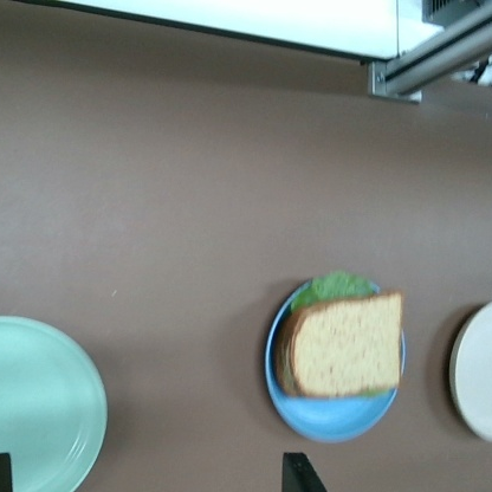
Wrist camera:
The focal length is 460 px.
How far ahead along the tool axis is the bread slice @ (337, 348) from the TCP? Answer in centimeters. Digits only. 33
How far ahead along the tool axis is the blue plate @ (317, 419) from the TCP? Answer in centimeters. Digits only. 38
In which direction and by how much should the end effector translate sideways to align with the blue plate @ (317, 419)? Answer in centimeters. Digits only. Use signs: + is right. 18
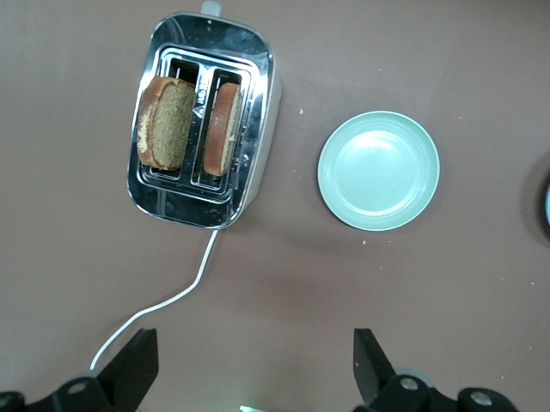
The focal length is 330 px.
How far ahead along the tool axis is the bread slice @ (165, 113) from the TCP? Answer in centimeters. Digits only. 22
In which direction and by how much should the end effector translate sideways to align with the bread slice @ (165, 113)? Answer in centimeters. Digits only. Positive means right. -12
